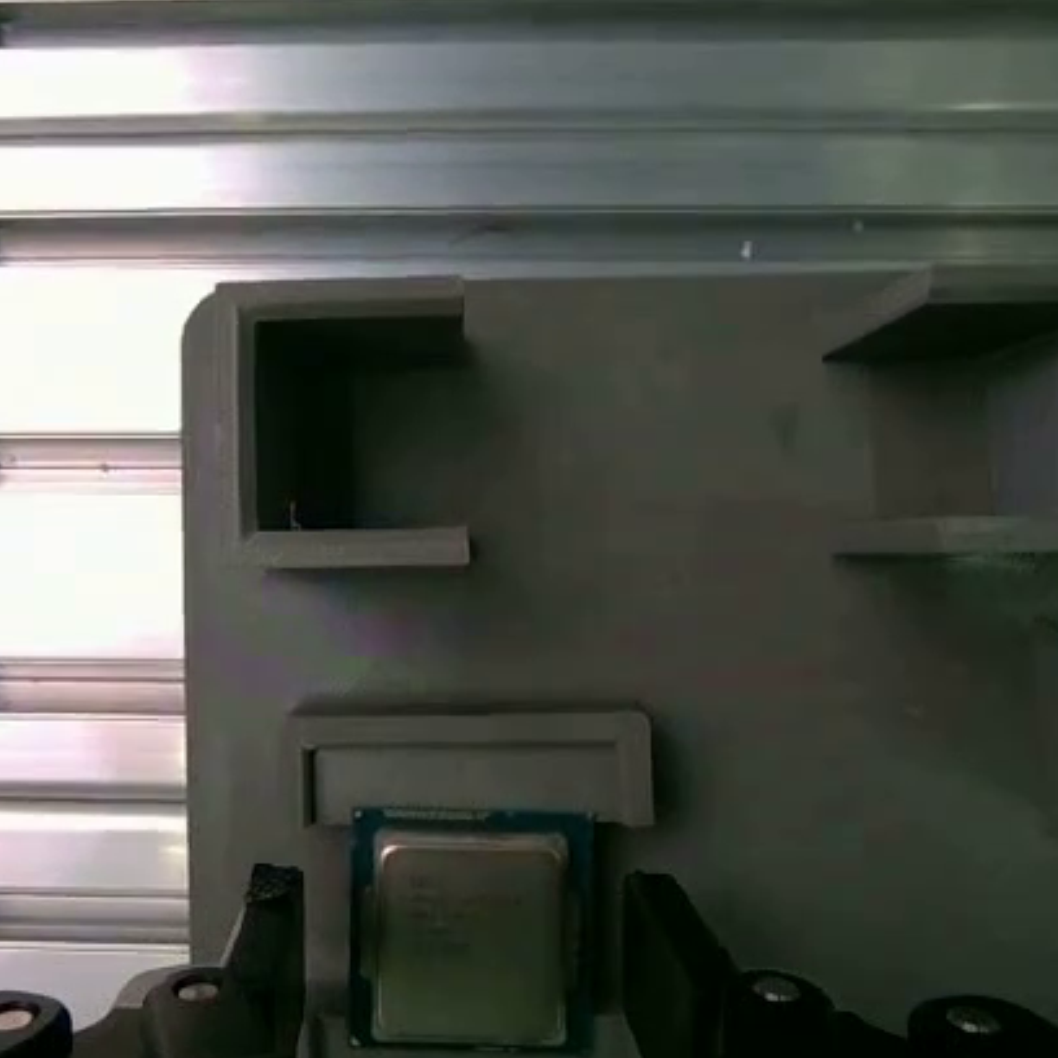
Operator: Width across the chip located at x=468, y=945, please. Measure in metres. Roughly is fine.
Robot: Best guess: 0.03 metres.
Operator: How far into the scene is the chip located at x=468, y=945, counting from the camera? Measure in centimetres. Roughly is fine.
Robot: Its depth is about 16 centimetres.
